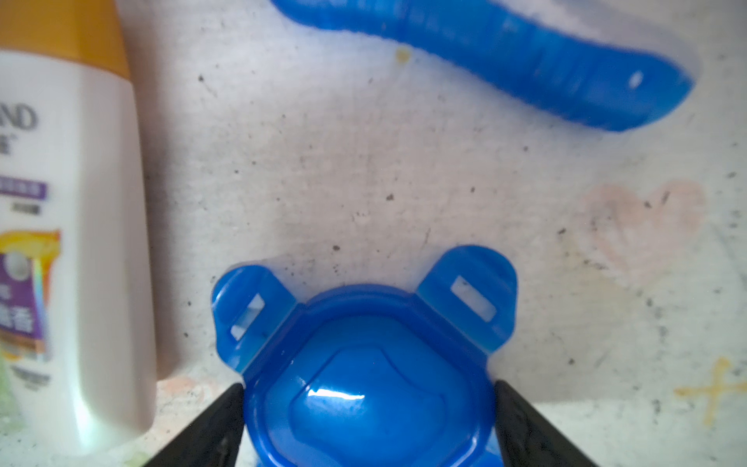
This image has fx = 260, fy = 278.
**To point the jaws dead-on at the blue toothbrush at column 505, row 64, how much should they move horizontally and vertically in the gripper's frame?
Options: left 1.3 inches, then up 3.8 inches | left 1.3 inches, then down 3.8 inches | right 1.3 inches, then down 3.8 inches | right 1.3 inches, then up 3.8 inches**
right 1.3 inches, then up 3.8 inches

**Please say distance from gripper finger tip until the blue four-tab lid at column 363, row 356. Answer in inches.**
0.9 inches

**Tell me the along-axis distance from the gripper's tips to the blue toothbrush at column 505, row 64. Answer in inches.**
0.4 inches

